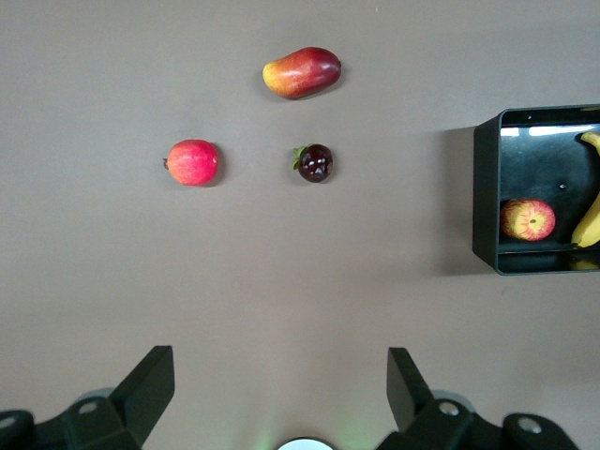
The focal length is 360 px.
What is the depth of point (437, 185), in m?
0.622
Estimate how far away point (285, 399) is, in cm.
68.6
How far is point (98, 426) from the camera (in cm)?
9.5
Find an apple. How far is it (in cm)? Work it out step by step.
Position in the image: (528, 219)
Edge pixels: (527, 199), (527, 240)
Size in the image = 240 − 199 = 41 px
True size ≈ 6.5 cm
Depth = focal length × true size ÷ size in the image = 360 × 6.5 ÷ 41 = 57.1 cm
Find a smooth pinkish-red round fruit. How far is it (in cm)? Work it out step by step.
Position in the image: (192, 161)
Edge pixels: (164, 162), (217, 162)
Size in the image = 217 − 164 = 53 px
True size ≈ 8.3 cm
Depth = focal length × true size ÷ size in the image = 360 × 8.3 ÷ 53 = 56.4 cm
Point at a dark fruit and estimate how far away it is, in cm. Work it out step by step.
Position in the image: (313, 161)
Edge pixels: (293, 163), (332, 163)
Size in the image = 332 − 293 = 39 px
True size ≈ 6.1 cm
Depth = focal length × true size ÷ size in the image = 360 × 6.1 ÷ 39 = 56.3 cm
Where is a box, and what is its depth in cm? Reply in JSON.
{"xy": [530, 155], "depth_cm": 60.9}
